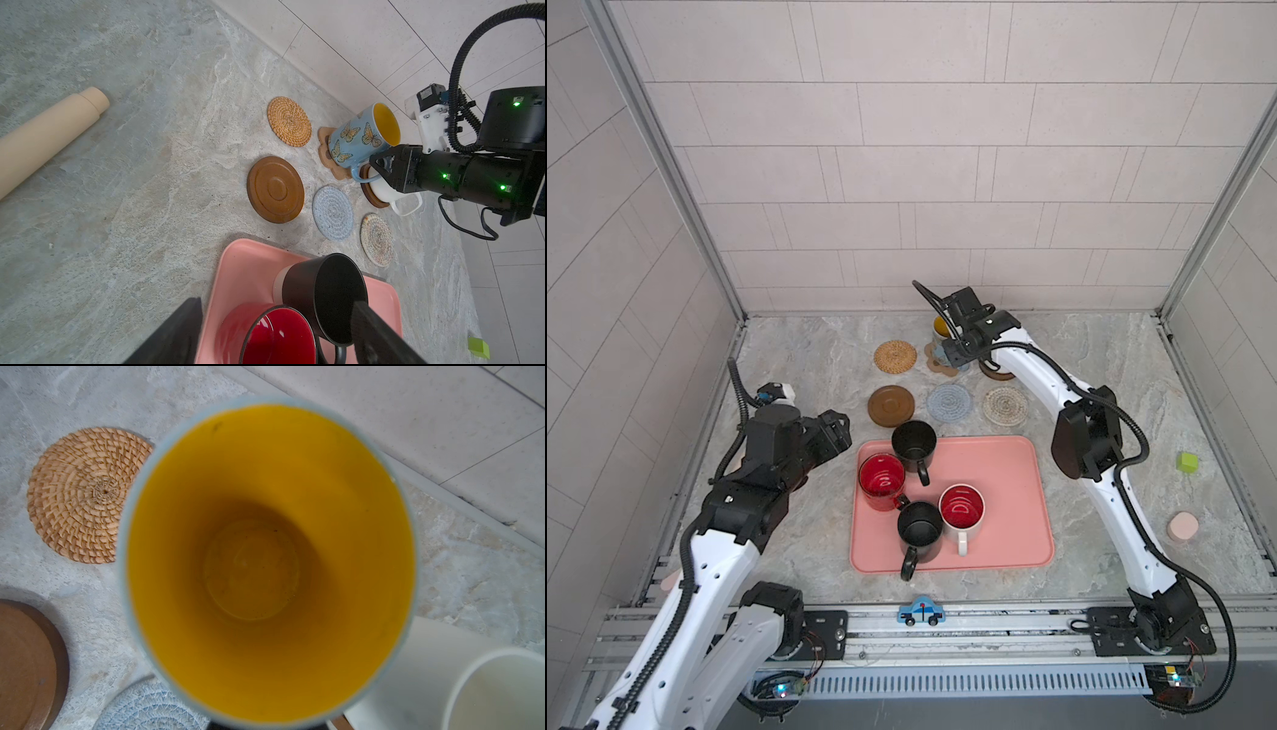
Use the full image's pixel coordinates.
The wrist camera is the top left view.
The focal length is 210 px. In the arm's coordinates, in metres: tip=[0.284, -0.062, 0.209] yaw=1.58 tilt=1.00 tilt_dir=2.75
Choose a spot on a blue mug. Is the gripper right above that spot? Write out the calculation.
Blue mug: at (357, 141)
Spot straight below the gripper: (185, 297)
Error right in the image: about 0.255 m
Error up in the image: about 0.244 m
Image right, in the arm's axes = (cos(yaw), sin(yaw)) = (cos(1.58), sin(1.58)) = (-0.009, 1.000)
Image up, in the arm's axes = (-sin(yaw), cos(yaw)) = (-1.000, -0.009)
Move = error right * image right + error up * image up = 0.255 * (-0.009, 1.000) + 0.244 * (-1.000, -0.009) = (-0.246, 0.253) m
New position = tip + move = (0.284, -0.062) + (-0.246, 0.253) = (0.038, 0.191) m
Distance to move = sqrt((-0.246)^2 + 0.253^2) = 0.353 m
Lined up (within 0.02 m)? 0.353 >= 0.02, so no
